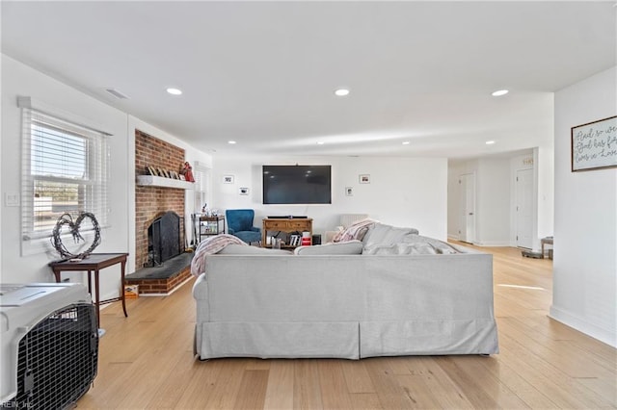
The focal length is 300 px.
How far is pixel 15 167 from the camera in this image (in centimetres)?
232

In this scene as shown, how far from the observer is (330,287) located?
221cm

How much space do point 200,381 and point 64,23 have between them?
7.65 feet

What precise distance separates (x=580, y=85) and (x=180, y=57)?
3432mm

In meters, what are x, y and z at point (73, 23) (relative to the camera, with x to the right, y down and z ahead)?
(-1.38, -1.07, 1.78)

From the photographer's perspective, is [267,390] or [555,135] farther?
[555,135]

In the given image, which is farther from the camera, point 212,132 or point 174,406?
point 212,132

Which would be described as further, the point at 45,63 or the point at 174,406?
the point at 45,63

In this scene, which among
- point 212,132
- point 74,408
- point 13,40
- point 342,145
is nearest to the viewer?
point 74,408

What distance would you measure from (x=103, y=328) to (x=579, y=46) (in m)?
4.40

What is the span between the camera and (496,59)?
2.25 meters

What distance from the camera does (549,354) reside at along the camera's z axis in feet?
7.46

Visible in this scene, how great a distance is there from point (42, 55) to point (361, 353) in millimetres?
3154

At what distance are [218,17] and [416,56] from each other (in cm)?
138

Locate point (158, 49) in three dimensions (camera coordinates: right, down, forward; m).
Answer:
(-1.02, -1.06, 2.06)

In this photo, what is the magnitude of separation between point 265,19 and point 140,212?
3.25 meters

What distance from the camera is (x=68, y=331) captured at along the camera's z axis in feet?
5.25

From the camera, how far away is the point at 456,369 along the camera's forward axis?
2.08 metres

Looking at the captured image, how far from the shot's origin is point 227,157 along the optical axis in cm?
708

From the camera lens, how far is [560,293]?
294 centimetres

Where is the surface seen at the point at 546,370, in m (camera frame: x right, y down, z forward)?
(1.62, 1.12, 2.06)

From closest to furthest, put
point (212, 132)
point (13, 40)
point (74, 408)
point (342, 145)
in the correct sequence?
point (74, 408)
point (13, 40)
point (212, 132)
point (342, 145)

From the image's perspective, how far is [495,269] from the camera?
4910mm
